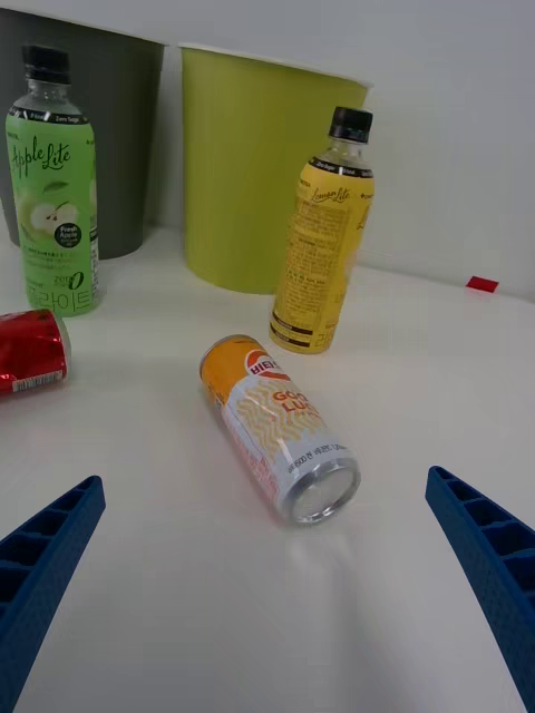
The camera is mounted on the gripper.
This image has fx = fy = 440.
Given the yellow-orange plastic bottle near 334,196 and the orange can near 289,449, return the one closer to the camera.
The orange can
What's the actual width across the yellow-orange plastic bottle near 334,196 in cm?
6.0 centimetres
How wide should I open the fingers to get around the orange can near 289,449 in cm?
5.3 centimetres
